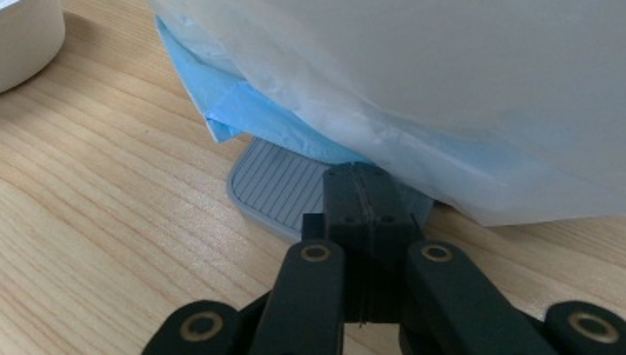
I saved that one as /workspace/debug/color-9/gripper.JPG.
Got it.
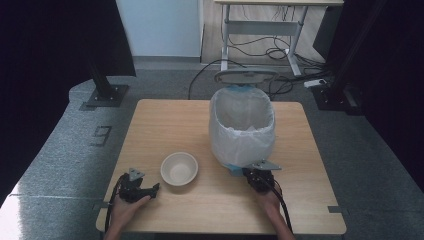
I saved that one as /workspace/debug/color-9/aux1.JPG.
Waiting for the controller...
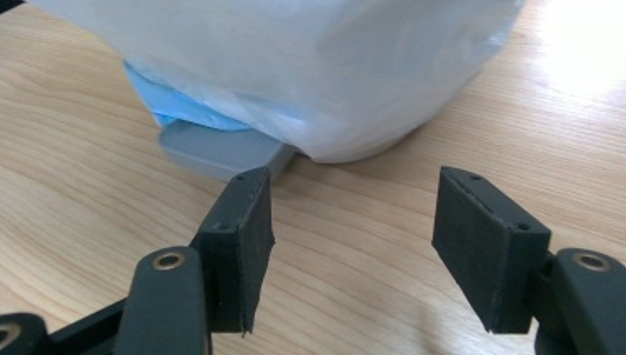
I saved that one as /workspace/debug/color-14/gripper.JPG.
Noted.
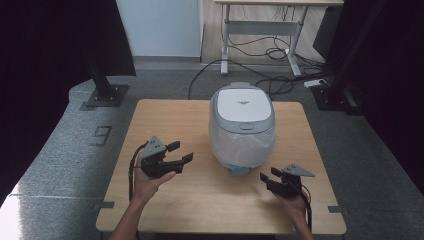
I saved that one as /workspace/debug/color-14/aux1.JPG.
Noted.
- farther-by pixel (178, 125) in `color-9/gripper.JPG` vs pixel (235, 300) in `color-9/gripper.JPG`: 5.0 centimetres.
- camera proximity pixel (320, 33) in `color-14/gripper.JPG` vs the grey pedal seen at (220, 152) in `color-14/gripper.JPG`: Pixel (320, 33) in `color-14/gripper.JPG`.
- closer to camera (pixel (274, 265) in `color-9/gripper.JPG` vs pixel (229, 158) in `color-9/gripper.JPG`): Pixel (274, 265) in `color-9/gripper.JPG`.
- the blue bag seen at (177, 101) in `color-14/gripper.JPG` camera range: 17.2 centimetres.
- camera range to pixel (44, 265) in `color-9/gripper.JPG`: 13.0 centimetres.
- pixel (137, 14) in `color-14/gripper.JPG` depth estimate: 11.2 centimetres.
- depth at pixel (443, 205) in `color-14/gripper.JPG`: 9.7 centimetres.
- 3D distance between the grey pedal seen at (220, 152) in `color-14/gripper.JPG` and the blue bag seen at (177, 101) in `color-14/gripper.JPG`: 3.5 centimetres.
